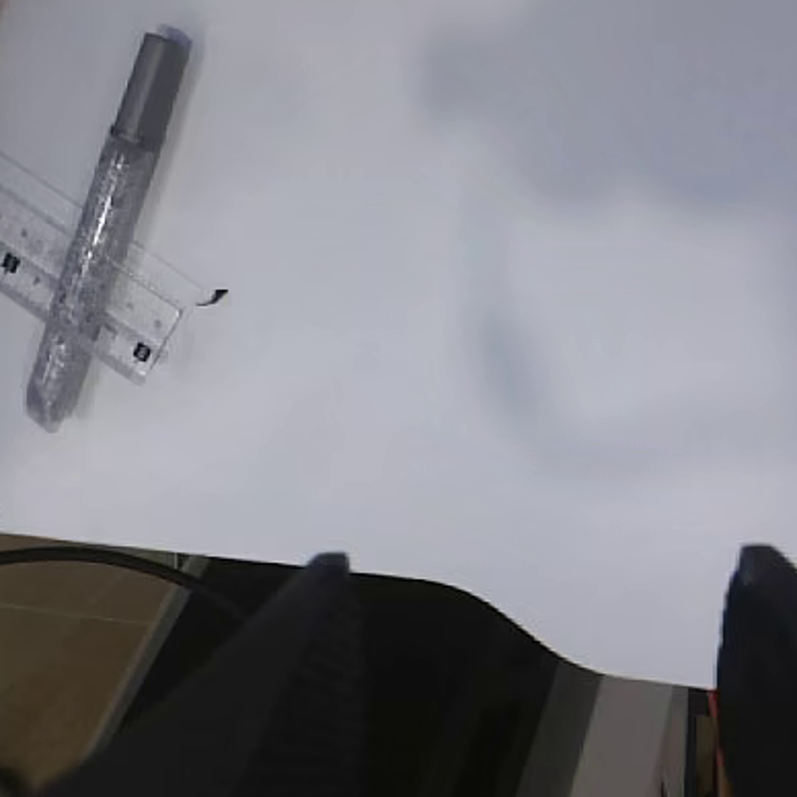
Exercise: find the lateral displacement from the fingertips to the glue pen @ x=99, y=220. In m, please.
From here, 0.129 m left.
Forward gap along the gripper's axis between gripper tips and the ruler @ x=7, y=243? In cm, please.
21.1 cm along the approach axis.
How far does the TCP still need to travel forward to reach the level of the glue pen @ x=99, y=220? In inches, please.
Approximately 8.1 in.
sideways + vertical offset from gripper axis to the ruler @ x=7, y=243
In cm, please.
Move 16.2 cm left and 2.4 cm down.
